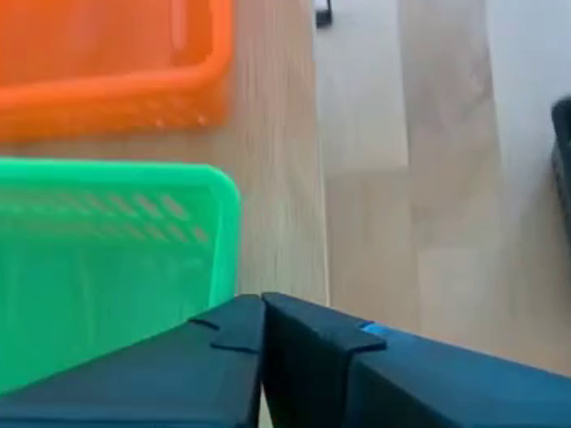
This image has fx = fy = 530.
Question: how far past the spot at pixel (94, 205) is the spot at pixel (528, 181), depth-wise
A rough figure will do. Reply in plain English.
Answer: The range offset of the spot at pixel (528, 181) beyond the spot at pixel (94, 205) is 17 cm.

Question: How far off is the spot at pixel (358, 58) from whoever took this picture? A rough figure will do. Reply in plain English.
Answer: Looking through the camera, the spot at pixel (358, 58) is about 34 cm away.

Question: The spot at pixel (114, 243) vs the spot at pixel (31, 118): is the first one nearer the camera?
Answer: No.

Question: From the camera, how far is the spot at pixel (15, 147)? A rough figure will do. Reply in plain English.
Answer: The depth at the spot at pixel (15, 147) is 18 cm.

